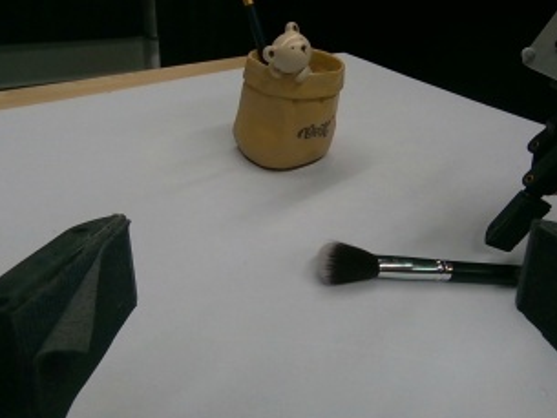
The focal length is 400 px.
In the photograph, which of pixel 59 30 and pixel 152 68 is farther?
pixel 152 68

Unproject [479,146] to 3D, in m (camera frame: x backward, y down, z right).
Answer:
(-0.405, -0.064, 0.208)

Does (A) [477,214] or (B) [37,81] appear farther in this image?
(B) [37,81]

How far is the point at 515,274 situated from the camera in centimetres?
23.8

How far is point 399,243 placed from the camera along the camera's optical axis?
0.862 ft

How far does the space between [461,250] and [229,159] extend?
188 mm

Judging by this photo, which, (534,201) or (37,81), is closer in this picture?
(534,201)

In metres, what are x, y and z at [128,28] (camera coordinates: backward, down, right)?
(-1.607, -0.729, -0.603)

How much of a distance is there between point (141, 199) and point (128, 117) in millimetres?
134

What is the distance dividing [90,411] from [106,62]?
173.0 cm

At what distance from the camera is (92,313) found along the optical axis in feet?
0.233

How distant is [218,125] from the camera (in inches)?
14.83

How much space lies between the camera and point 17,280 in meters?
0.060

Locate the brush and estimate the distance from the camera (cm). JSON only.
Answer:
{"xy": [409, 267], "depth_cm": 23.1}

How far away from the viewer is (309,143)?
31.2 cm

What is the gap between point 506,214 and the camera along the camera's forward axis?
0.246 metres

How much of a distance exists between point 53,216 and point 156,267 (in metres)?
0.080

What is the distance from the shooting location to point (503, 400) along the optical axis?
17.8 cm
